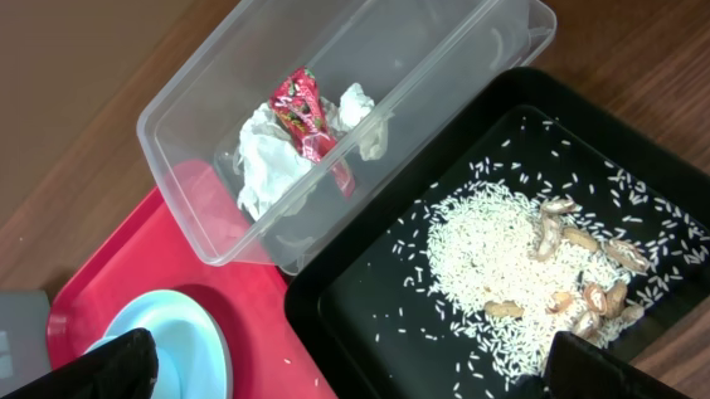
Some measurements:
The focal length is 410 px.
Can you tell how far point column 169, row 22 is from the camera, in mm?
I'd say 557 mm.
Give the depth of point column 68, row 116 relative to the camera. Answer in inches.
About 22.1 in.
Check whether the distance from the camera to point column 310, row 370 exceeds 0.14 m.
yep
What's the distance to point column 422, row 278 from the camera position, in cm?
About 32.4 cm from the camera.
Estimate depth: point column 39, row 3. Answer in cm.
Its depth is about 46.1 cm.
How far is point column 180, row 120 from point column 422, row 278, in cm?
Straight line: 26.5 cm.
